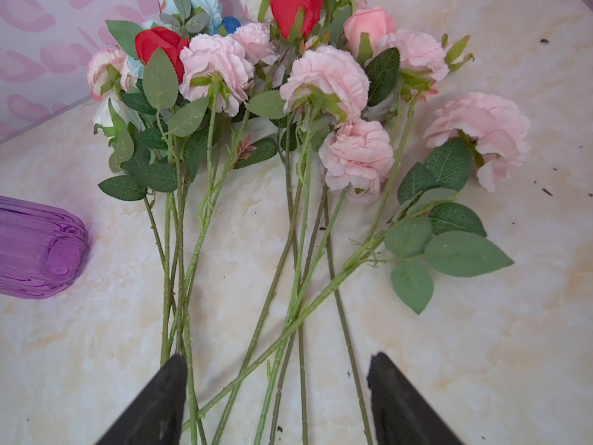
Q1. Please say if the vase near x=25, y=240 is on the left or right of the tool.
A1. Left

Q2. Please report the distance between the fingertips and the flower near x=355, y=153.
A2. About 188 millimetres

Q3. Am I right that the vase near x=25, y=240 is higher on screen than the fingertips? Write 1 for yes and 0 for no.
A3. 1

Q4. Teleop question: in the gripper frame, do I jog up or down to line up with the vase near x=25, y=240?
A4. Down

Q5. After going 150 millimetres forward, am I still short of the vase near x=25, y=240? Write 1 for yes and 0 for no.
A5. 1

